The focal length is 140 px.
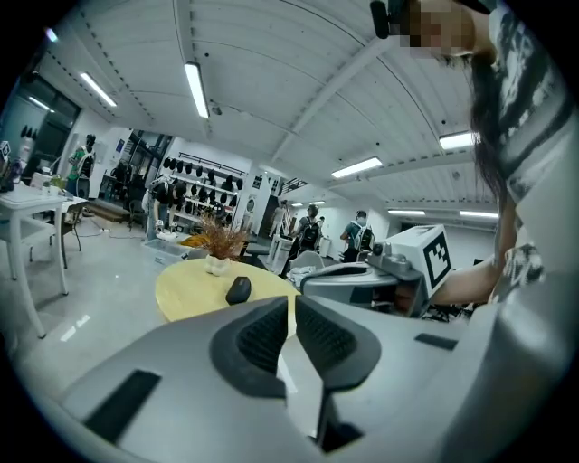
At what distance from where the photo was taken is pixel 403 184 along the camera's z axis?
8.772 feet

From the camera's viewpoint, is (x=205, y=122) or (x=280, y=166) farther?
(x=280, y=166)

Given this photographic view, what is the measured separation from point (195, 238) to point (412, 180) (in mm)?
4502

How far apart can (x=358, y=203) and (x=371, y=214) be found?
1.954ft

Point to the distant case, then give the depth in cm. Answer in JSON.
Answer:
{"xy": [237, 290], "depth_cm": 40.3}

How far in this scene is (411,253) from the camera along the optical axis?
12.6 cm

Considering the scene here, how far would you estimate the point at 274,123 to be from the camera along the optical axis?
210.0 cm

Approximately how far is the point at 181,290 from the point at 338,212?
4939mm

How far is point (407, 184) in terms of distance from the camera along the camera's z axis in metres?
2.594

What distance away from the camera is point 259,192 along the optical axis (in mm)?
5691

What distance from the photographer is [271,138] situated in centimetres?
269.4

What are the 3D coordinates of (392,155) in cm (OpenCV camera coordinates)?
(187.1, -136.0, 199.3)

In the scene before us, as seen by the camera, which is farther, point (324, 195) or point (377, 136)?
point (324, 195)

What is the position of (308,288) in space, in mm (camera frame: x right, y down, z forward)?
(20, 64, 140)

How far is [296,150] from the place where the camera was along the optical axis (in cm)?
292.9

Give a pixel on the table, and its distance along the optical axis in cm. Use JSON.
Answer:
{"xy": [194, 299], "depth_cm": 34.2}

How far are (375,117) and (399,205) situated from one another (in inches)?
131.29

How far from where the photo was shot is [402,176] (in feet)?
7.926

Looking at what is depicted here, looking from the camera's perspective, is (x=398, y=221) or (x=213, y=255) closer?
(x=213, y=255)
